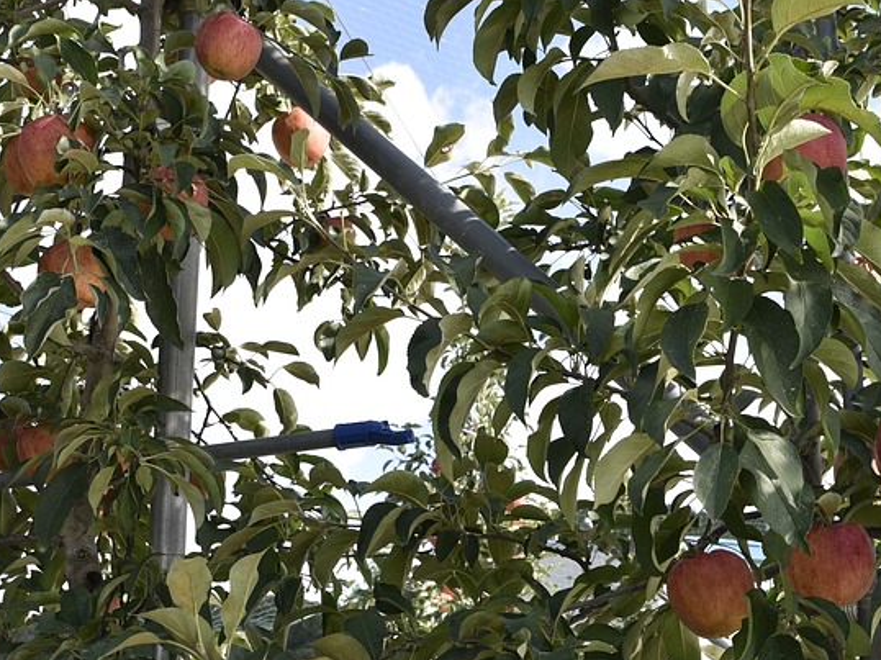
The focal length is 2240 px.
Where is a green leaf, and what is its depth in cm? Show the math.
Location: (650, 63)
Edges: (590, 72), (706, 58)
Size in pixels = sqrt((706 - 590)**2 + (72 - 58)**2) = 117 px
Real size ~ 8.9 cm
Depth = focal length * real size / size in pixels = 2240 * 8.9 / 117 = 170.4 cm
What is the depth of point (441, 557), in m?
2.310
